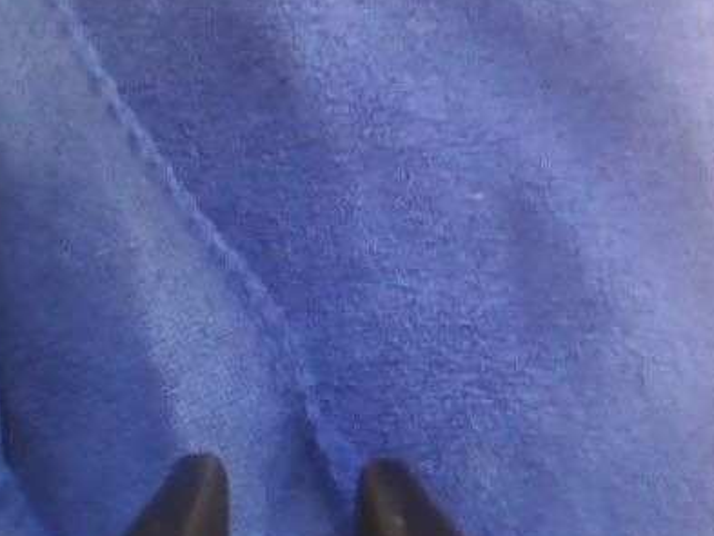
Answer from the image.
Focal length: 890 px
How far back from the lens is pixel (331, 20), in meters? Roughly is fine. Roughly 0.14 m.
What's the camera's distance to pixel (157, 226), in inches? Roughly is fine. That's 5 in.
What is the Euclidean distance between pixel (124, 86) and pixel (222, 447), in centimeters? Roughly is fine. Roughly 7 cm.
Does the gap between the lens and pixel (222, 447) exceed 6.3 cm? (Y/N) Y.
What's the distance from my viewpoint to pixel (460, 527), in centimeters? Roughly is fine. Roughly 13 cm.
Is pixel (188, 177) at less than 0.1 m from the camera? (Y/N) N.
